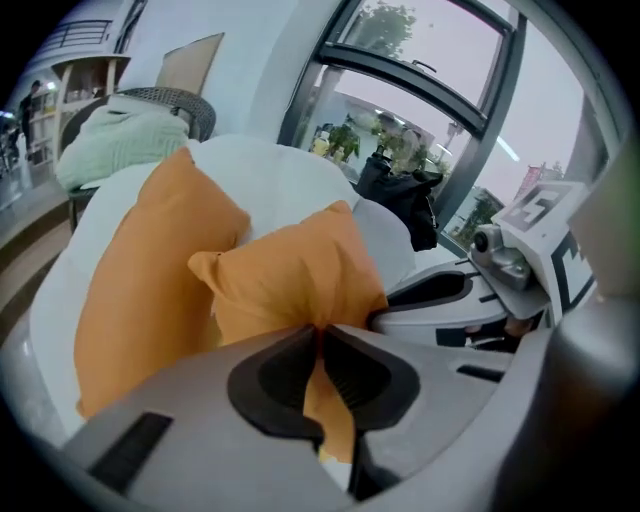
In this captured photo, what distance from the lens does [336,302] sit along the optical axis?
0.111 m

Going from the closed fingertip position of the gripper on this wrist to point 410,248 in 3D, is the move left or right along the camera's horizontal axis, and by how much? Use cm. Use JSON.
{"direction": "right", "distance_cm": 26.9}

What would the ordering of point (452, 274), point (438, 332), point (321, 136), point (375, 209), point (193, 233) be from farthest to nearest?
point (321, 136), point (375, 209), point (193, 233), point (452, 274), point (438, 332)

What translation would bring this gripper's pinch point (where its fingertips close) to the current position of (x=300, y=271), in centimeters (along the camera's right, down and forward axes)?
(-2.1, -4.0, -0.1)

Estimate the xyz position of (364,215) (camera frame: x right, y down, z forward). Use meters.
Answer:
(0.128, -0.105, 0.397)

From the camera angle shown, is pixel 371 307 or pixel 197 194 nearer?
pixel 371 307

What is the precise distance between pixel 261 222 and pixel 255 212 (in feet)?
0.082

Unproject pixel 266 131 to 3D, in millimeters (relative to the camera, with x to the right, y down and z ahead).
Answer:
(-230, -550, 550)

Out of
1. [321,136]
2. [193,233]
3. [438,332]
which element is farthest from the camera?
[321,136]

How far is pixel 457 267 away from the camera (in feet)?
0.368

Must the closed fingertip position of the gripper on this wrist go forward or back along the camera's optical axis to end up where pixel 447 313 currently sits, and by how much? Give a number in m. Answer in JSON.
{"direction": "back", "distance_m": 0.031}

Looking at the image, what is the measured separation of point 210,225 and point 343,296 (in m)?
0.181

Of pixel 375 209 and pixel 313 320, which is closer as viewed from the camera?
pixel 313 320

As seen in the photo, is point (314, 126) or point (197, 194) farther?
point (314, 126)

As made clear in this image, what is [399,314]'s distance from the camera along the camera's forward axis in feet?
0.333

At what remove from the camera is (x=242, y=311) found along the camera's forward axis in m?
0.108

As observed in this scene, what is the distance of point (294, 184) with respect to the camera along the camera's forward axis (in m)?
0.341

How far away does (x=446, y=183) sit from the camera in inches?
23.91

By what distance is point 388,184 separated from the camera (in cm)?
45.7

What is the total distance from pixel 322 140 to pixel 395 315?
25.11 inches

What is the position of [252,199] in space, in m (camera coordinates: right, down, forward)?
(-0.136, -0.114, 0.292)

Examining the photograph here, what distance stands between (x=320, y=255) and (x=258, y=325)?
0.073m

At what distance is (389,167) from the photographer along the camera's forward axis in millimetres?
455

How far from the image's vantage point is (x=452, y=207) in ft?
1.970

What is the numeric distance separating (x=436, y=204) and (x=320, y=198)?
27.60 inches

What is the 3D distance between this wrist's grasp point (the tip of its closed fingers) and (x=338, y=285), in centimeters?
3.0

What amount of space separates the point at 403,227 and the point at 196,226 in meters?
0.466
